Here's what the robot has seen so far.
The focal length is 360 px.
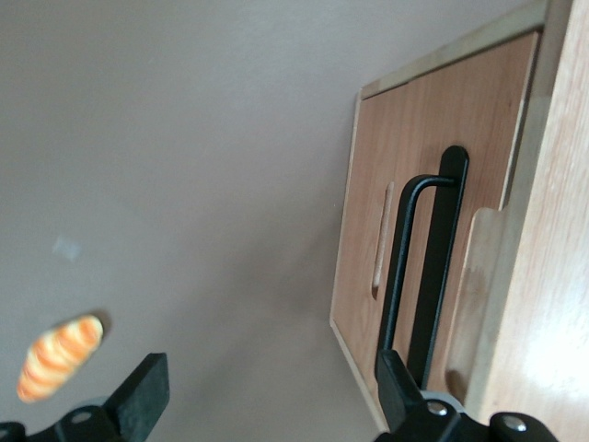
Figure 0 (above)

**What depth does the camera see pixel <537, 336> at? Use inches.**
7.8 inches

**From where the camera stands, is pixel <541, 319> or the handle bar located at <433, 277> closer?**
pixel <541, 319>

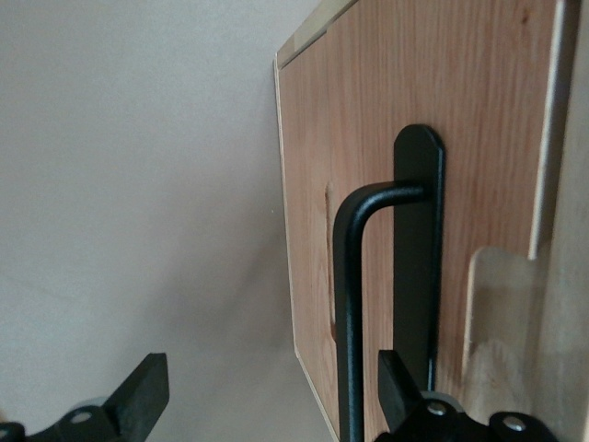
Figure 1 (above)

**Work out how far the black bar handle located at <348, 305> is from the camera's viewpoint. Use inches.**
5.1 inches

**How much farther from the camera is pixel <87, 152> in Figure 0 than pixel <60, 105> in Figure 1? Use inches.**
4.9 inches

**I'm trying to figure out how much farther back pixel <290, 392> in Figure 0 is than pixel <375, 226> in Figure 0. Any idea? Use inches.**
7.0 inches

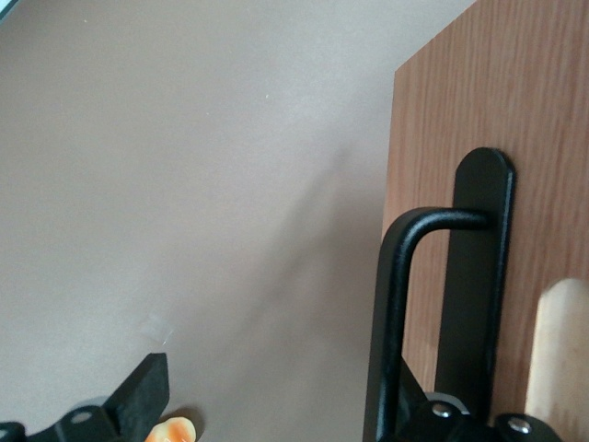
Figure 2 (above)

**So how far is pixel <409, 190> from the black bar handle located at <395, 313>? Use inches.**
3.4 inches

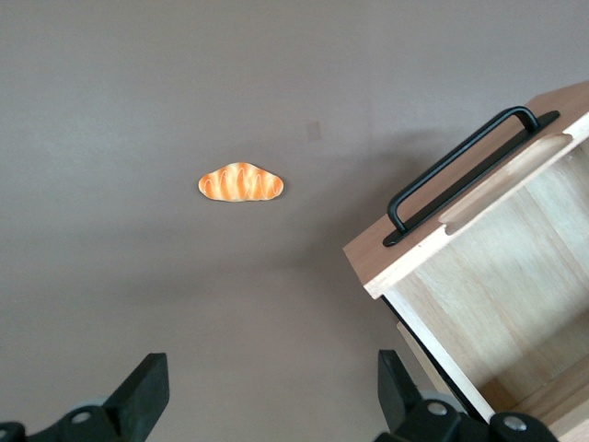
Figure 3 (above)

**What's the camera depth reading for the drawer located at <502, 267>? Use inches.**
16.3 inches

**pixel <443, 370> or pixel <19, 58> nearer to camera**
pixel <443, 370>

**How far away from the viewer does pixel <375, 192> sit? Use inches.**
23.7 inches

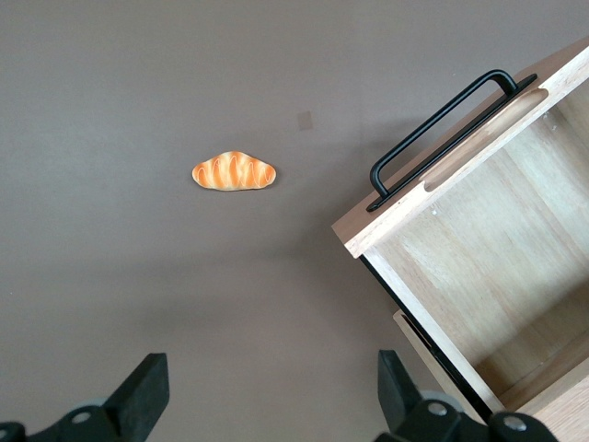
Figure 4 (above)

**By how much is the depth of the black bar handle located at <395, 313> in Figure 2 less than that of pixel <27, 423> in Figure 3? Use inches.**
21.7 inches

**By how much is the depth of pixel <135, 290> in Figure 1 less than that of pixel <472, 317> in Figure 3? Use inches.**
2.3 inches

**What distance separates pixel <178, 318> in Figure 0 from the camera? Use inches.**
19.7 inches

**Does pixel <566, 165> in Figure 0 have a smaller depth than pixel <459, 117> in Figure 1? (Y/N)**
N

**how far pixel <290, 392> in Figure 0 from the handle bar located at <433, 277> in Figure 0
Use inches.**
15.5 inches

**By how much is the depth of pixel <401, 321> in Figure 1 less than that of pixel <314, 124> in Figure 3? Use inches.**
16.9 inches

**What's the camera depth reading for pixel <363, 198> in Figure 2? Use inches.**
14.7 inches

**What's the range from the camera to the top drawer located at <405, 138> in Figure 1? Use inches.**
5.3 inches

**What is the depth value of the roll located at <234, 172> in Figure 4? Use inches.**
22.4 inches

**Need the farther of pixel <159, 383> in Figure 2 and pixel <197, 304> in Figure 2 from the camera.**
pixel <197, 304> in Figure 2

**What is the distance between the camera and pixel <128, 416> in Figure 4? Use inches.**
4.4 inches

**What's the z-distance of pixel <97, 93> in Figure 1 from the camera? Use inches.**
12.4 inches

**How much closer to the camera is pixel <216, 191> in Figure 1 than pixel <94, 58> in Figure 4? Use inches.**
8.6 inches

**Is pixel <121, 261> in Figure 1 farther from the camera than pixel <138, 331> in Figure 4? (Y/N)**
N

